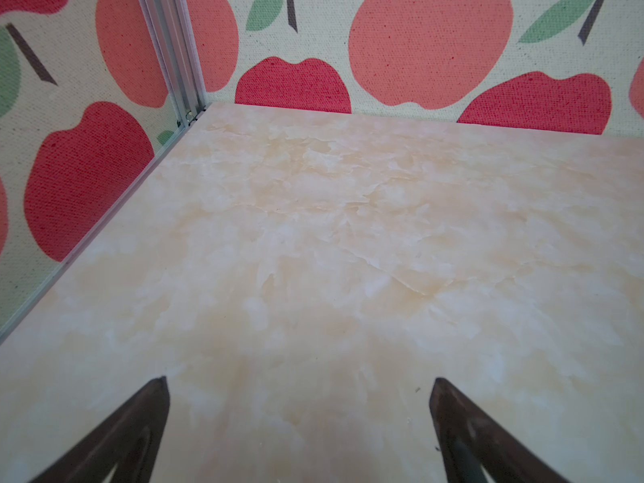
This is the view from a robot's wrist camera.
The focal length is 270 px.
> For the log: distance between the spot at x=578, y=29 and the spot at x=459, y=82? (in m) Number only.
0.120
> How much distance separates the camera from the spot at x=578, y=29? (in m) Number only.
0.333
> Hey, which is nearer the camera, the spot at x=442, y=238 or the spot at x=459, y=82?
spot at x=442, y=238
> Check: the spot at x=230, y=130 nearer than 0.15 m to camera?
nope
